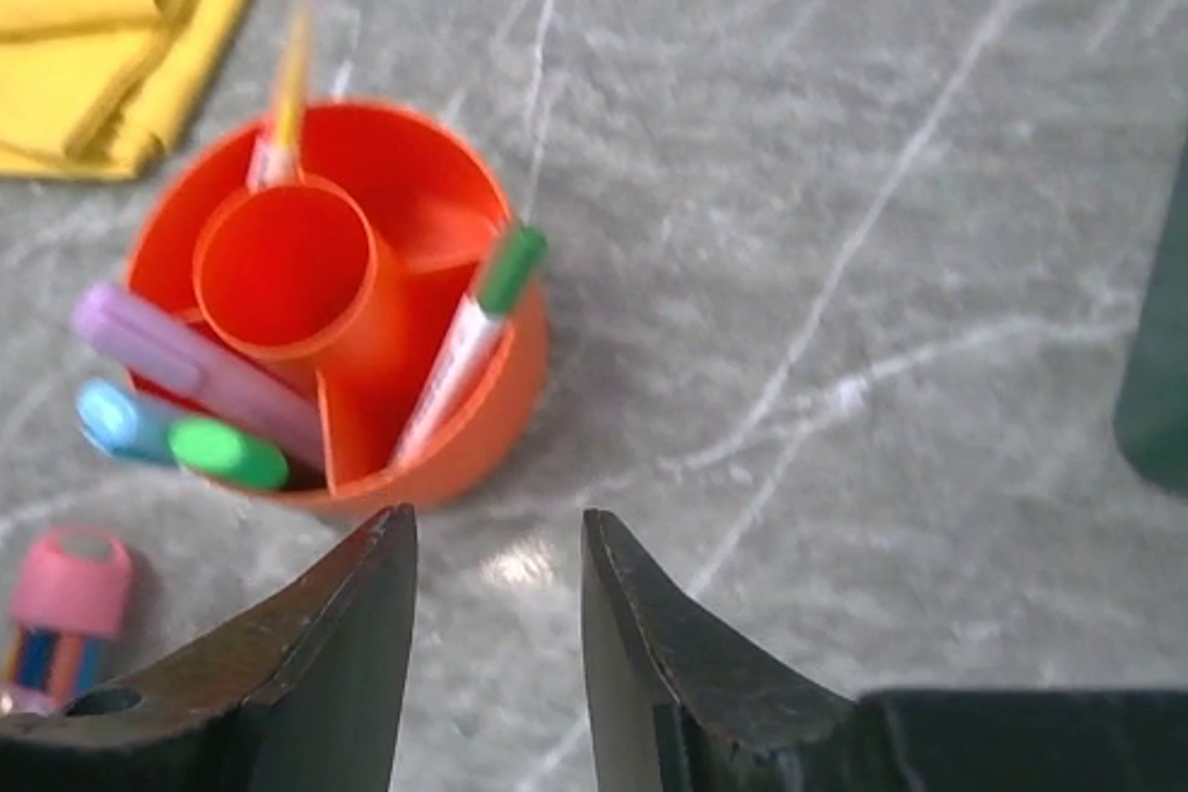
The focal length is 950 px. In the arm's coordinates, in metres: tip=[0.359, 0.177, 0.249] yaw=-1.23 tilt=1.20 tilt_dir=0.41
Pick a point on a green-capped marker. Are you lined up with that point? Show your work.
Green-capped marker: at (478, 318)
Going straight down, the gripper lands at: (623, 650)
Error right in the picture ~ -0.036 m
Error up in the picture ~ 0.099 m
Picture right, in the arm's axes = (cos(yaw), sin(yaw)) = (cos(-1.23), sin(-1.23)) = (0.334, -0.942)
Picture up, in the arm's axes = (-sin(yaw), cos(yaw)) = (0.942, 0.334)
Move = error right * picture right + error up * picture up = -0.036 * (0.334, -0.942) + 0.099 * (0.942, 0.334) = (0.081, 0.067) m
Target = tip + move = (0.359, 0.177) + (0.081, 0.067) = (0.440, 0.244) m
Length of the move = sqrt(0.081**2 + 0.067**2) = 0.105 m
Lined up (within 0.02 m)? 0.105 >= 0.02, so no
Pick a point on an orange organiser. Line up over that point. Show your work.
Orange organiser: at (463, 456)
Going straight down, the gripper lands at: (623, 650)
Error right in the picture ~ -0.050 m
Error up in the picture ~ 0.063 m
Picture right, in the arm's axes = (cos(yaw), sin(yaw)) = (cos(-1.23), sin(-1.23)) = (0.334, -0.942)
Picture up, in the arm's axes = (-sin(yaw), cos(yaw)) = (0.942, 0.334)
Move = error right * picture right + error up * picture up = -0.050 * (0.334, -0.942) + 0.063 * (0.942, 0.334) = (0.043, 0.068) m
Target = tip + move = (0.359, 0.177) + (0.043, 0.068) = (0.402, 0.245) m
Length of the move = sqrt(0.043**2 + 0.068**2) = 0.080 m
Already lined up (within 0.02 m)? 0.080 >= 0.02, so no
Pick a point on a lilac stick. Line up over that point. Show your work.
Lilac stick: at (191, 357)
Going straight down, the gripper lands at: (623, 650)
Error right in the picture ~ -0.140 m
Error up in the picture ~ 0.093 m
Picture right, in the arm's axes = (cos(yaw), sin(yaw)) = (cos(-1.23), sin(-1.23)) = (0.334, -0.942)
Picture up, in the arm's axes = (-sin(yaw), cos(yaw)) = (0.942, 0.334)
Move = error right * picture right + error up * picture up = -0.140 * (0.334, -0.942) + 0.093 * (0.942, 0.334) = (0.041, 0.163) m
Target = tip + move = (0.359, 0.177) + (0.041, 0.163) = (0.400, 0.340) m
Length of the move = sqrt(0.041**2 + 0.163**2) = 0.168 m
Already lined up (within 0.02 m)? 0.168 >= 0.02, so no
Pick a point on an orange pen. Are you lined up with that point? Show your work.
Orange pen: at (287, 109)
Going straight down, the gripper lands at: (623, 650)
Error right in the picture ~ -0.103 m
Error up in the picture ~ 0.177 m
Picture right, in the arm's axes = (cos(yaw), sin(yaw)) = (cos(-1.23), sin(-1.23)) = (0.334, -0.942)
Picture up, in the arm's axes = (-sin(yaw), cos(yaw)) = (0.942, 0.334)
Move = error right * picture right + error up * picture up = -0.103 * (0.334, -0.942) + 0.177 * (0.942, 0.334) = (0.132, 0.156) m
Target = tip + move = (0.359, 0.177) + (0.132, 0.156) = (0.491, 0.333) m
Length of the move = sqrt(0.132**2 + 0.156**2) = 0.204 m
Lined up (within 0.02 m)? 0.204 >= 0.02, so no
